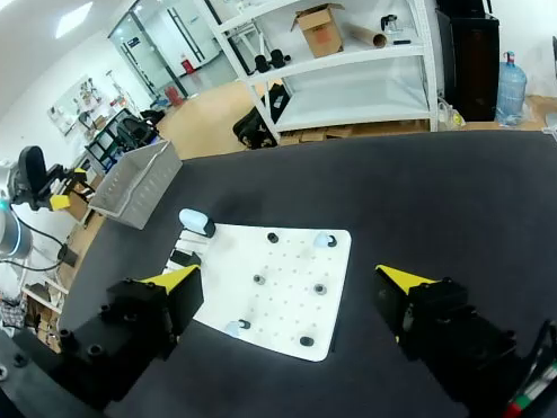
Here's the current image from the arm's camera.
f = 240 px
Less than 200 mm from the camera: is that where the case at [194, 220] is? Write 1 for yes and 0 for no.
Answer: 0
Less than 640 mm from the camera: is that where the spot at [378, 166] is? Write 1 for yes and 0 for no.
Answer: 1
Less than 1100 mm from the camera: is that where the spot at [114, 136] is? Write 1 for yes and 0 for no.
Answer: 0
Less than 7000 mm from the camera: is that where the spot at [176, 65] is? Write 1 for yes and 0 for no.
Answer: 1
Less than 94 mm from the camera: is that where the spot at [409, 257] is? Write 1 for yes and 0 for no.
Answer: 0
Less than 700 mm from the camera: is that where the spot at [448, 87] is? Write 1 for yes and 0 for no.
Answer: 0
